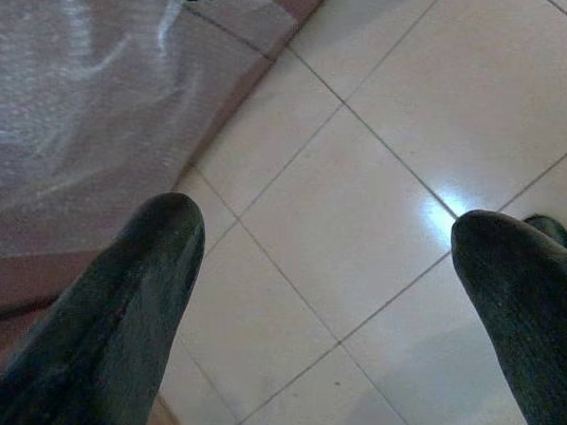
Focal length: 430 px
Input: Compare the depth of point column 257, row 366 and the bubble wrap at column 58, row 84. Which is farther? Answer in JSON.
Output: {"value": "point column 257, row 366"}
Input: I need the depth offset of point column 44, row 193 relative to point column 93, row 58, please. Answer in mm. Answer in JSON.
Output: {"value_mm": 103}
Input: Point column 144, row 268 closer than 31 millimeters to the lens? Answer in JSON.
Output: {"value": false}
